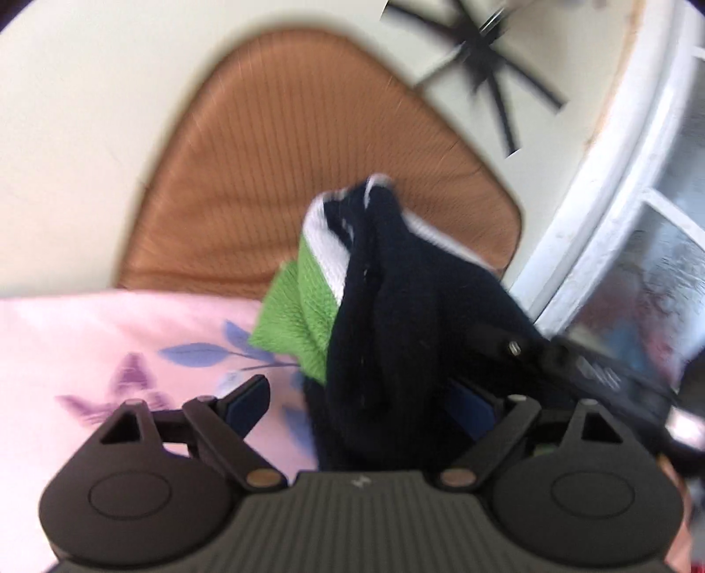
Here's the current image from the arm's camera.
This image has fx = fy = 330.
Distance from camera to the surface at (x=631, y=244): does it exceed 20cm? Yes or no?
Yes
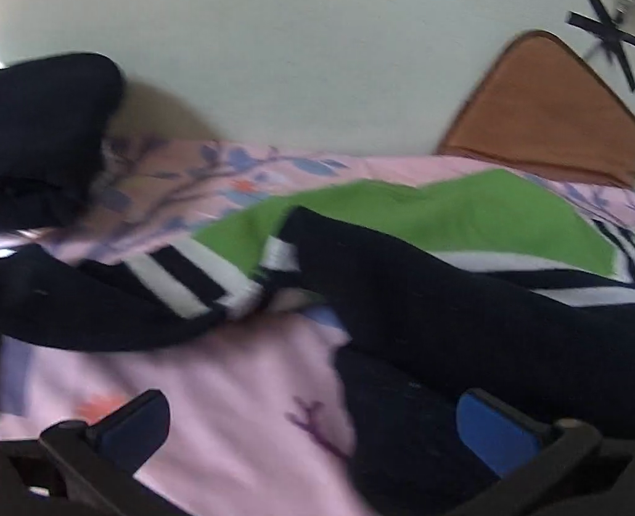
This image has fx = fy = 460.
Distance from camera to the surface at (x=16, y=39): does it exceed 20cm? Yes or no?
Yes
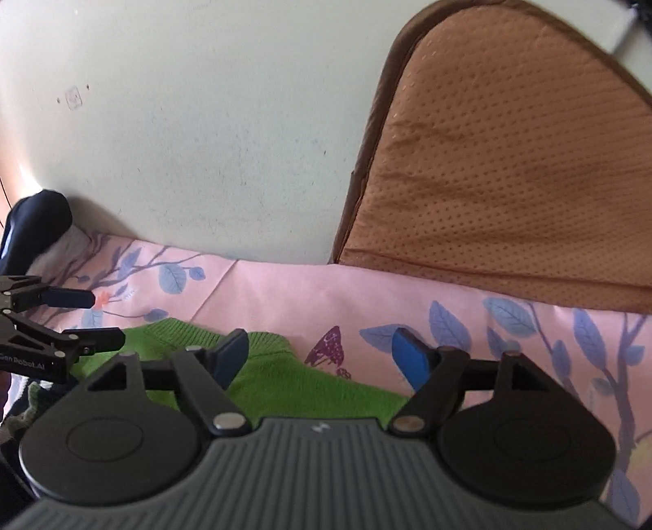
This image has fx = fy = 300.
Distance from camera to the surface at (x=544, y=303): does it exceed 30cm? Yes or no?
No
